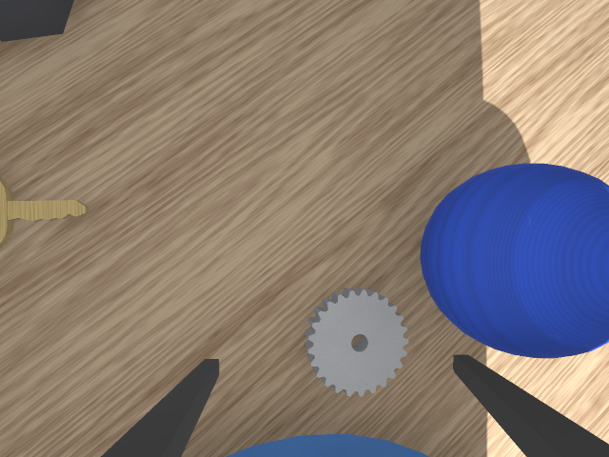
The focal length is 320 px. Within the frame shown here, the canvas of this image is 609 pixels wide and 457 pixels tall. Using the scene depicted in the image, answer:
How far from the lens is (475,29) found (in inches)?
5.41

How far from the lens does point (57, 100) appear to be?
108 mm

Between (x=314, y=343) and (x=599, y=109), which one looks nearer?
(x=314, y=343)

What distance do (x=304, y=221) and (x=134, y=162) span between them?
0.064m

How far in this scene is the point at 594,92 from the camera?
14.8 centimetres

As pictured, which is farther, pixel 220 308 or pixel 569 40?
pixel 569 40

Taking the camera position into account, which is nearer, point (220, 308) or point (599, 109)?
point (220, 308)

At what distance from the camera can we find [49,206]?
10.4 cm

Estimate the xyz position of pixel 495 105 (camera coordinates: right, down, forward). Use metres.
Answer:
(0.083, -0.054, 0.138)

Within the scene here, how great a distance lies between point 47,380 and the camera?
10.5 cm

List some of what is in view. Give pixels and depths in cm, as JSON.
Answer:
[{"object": "gear", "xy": [364, 354], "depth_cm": 11.7}, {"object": "ball", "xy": [523, 260], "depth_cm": 7.8}]

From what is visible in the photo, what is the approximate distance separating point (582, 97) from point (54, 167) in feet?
0.724

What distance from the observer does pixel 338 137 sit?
0.125m

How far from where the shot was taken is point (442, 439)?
130 millimetres

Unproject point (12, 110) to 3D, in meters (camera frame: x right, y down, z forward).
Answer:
(-0.097, -0.039, 0.105)

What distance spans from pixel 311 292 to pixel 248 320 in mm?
26

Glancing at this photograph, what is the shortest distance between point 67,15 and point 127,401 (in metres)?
0.133

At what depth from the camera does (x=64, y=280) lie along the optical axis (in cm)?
10.7
